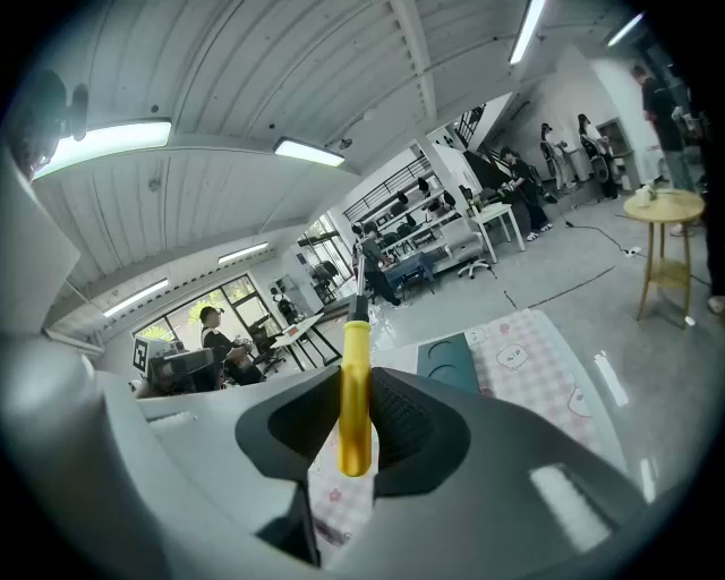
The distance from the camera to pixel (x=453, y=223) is 2494 mm.
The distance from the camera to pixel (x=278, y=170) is 2058 mm.
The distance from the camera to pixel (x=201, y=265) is 3185 mm.
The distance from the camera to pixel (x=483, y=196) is 3455 mm.
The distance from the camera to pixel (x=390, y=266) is 3303 mm.
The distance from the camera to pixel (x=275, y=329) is 5066 mm.
